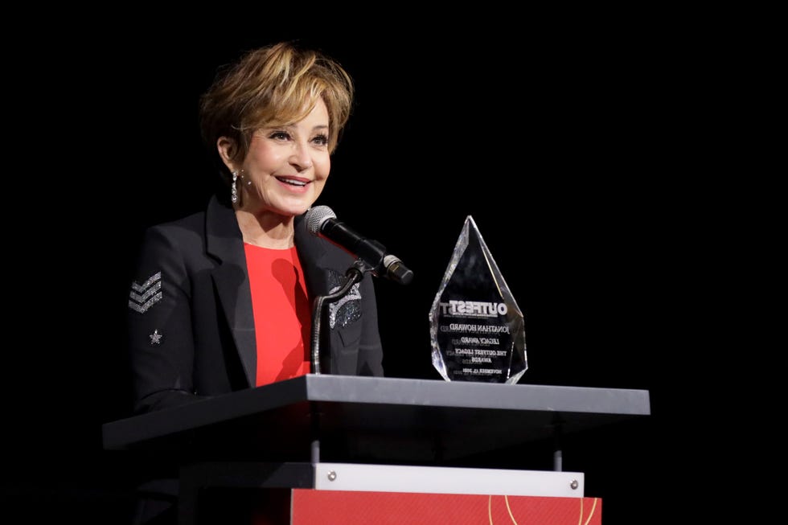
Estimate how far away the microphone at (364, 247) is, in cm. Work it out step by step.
Edge pixels: (306, 211), (411, 279)
Actual span across the view ≈ 18.7 cm
Span in the image = √((411 − 306)² + (279 − 211)²) = 125 px
Focal length ≈ 5140 px
Depth = focal length × actual span ÷ span in the image = 5140 × 18.7 ÷ 125 = 768.9 cm
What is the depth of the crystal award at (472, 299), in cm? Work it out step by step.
Edge pixels: (469, 215), (481, 381)
Actual span across the view ≈ 24.8 cm
Span in the image = √((481 − 469)² + (381 − 215)²) = 166 px
Depth = focal length × actual span ÷ span in the image = 5140 × 24.8 ÷ 166 = 767.9 cm
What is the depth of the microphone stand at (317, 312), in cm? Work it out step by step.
Edge pixels: (365, 264), (311, 461)
Actual span across the view ≈ 30.4 cm
Span in the image = √((365 − 311)² + (461 − 264)²) = 204 px
Depth = focal length × actual span ÷ span in the image = 5140 × 30.4 ÷ 204 = 766.0 cm
